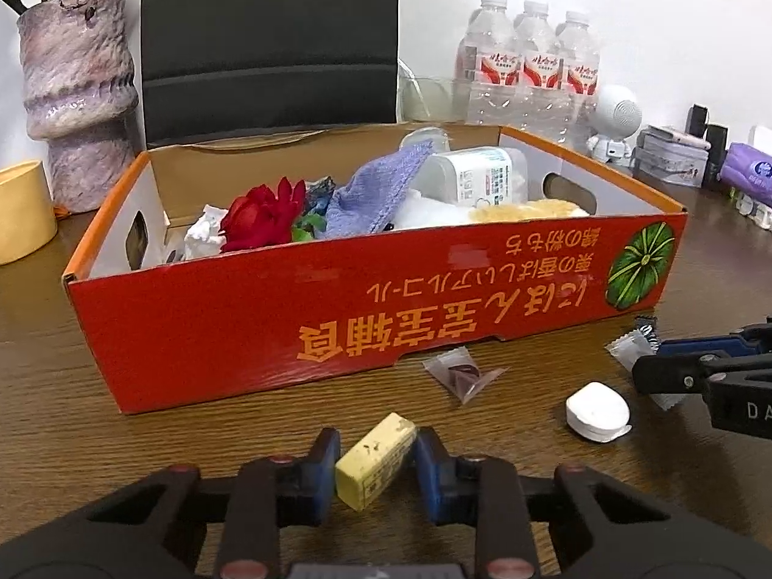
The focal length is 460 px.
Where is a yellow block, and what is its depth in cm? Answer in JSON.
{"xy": [377, 460], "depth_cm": 14.0}
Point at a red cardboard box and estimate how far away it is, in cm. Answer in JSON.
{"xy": [381, 315], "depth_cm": 19.1}
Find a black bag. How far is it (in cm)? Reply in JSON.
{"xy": [272, 28], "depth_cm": 35.4}
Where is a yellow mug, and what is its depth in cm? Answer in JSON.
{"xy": [0, 220], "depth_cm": 29.2}
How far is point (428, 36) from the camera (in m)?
0.480
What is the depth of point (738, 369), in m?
0.135
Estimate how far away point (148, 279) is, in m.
0.146
